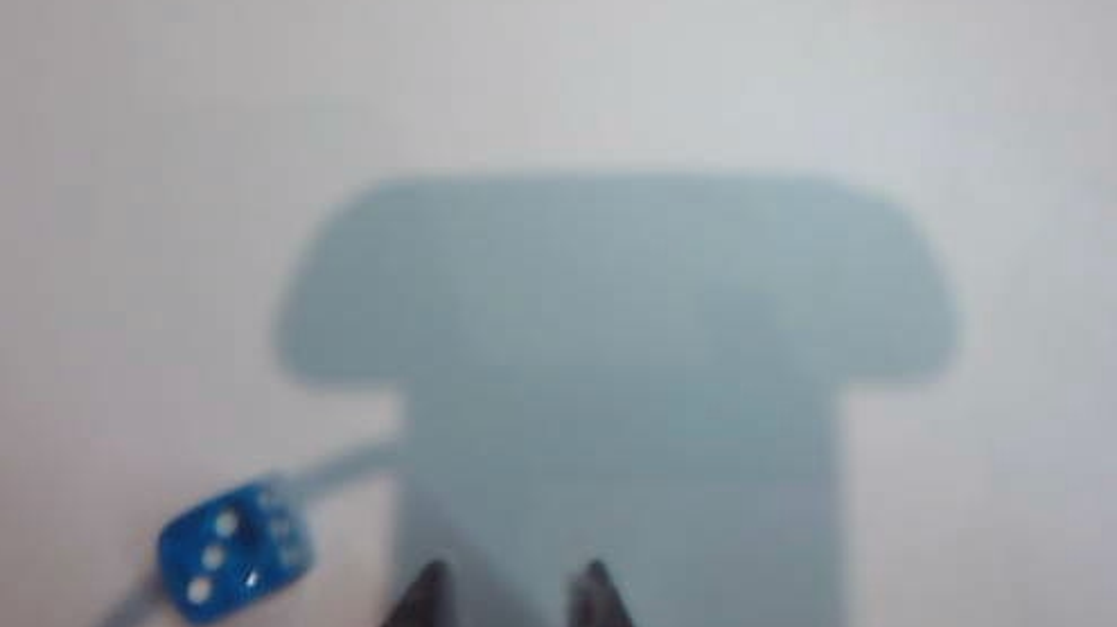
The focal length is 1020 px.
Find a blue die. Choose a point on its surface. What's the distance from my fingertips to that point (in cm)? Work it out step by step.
Where the fingertips would meet: pixel (512, 563), depth ≈ 9.6 cm
Blue die: pixel (238, 549), depth ≈ 11.3 cm
Forward = object depth - fingertip depth = 11.3 - 9.6 = 1.7 cm
Right of the fingertips ≈ -3.2 cm
Down from the fingertips ≈ 0.5 cm
Total distance = √(forward² + right² + down²) = √(1.7² + (-3.2)² + 0.5²) = 3.7 cm
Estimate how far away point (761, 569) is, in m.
0.123
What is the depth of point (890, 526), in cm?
12.4
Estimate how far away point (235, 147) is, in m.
0.139
